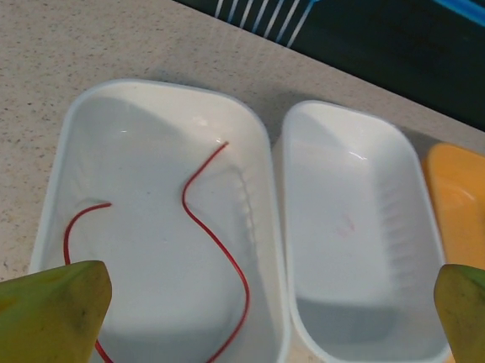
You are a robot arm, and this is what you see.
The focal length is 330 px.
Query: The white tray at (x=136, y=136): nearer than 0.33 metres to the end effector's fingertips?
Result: yes
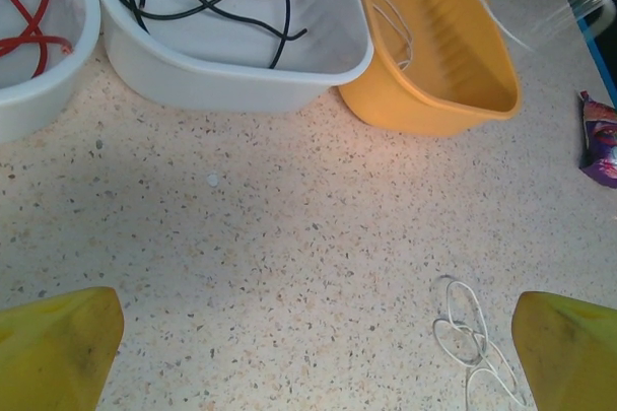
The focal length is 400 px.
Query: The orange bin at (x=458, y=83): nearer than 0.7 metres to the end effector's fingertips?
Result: yes
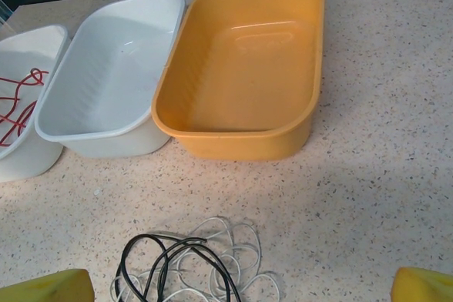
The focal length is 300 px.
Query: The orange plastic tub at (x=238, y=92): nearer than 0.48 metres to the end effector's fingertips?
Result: yes
